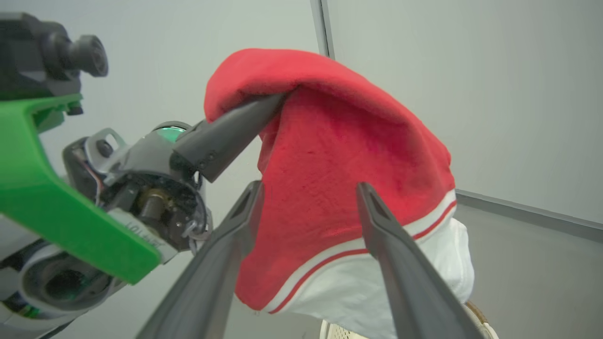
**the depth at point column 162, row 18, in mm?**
494 mm from the camera.

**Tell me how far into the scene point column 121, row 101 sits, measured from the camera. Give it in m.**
Depth: 0.487 m.

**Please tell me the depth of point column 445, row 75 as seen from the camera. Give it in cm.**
67.4 cm.

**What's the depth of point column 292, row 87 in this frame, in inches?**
4.9 in from the camera.

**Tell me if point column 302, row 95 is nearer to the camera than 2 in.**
No.

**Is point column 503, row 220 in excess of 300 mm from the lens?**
Yes.

